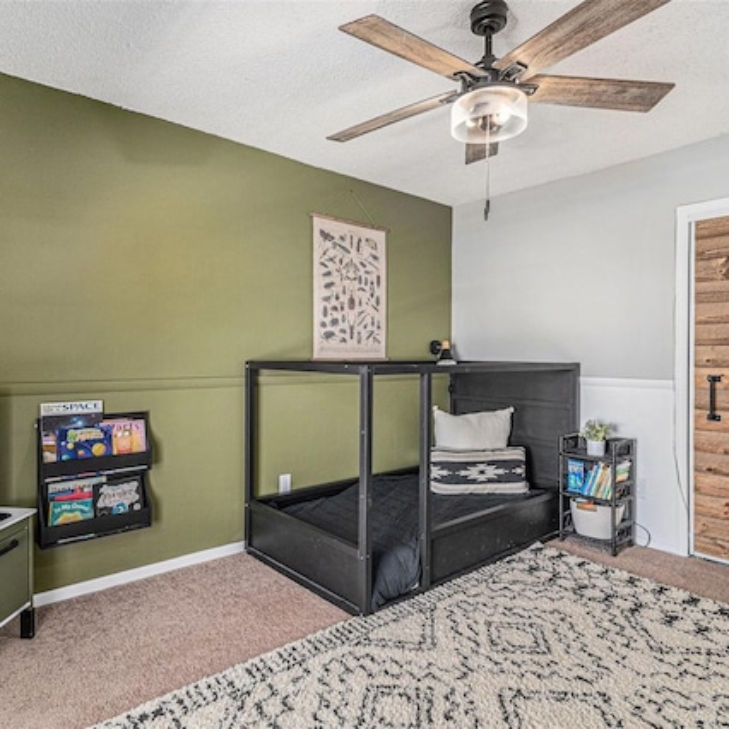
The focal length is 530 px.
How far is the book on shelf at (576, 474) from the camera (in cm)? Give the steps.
Opposite edges: (576, 458), (574, 493)
Actual size ≈ 21.2 cm
Size in the image = √((576 − 574)² + (493 − 458)²) = 35 px
Depth = focal length × actual size ÷ size in the image = 530 × 21.2 ÷ 35 = 321.0 cm
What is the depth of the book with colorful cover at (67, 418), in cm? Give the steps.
Opposite edges: (38, 419), (101, 419)
Actual size ≈ 29.4 cm
Size in the image = 101 − 38 = 63 px
Depth = focal length × actual size ÷ size in the image = 530 × 29.4 ÷ 63 = 247.3 cm
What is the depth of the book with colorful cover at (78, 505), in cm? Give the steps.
Opposite edges: (47, 526), (103, 479)
Actual size ≈ 34.1 cm
Size in the image = √((103 − 47)² + (526 − 479)²) = 73 px
Depth = focal length × actual size ÷ size in the image = 530 × 34.1 ÷ 73 = 247.6 cm
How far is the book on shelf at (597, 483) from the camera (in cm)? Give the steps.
Opposite edges: (601, 462), (594, 497)
Actual size ≈ 21.3 cm
Size in the image = √((601 − 594)² + (497 − 462)²) = 36 px
Depth = focal length × actual size ÷ size in the image = 530 × 21.3 ÷ 36 = 313.6 cm
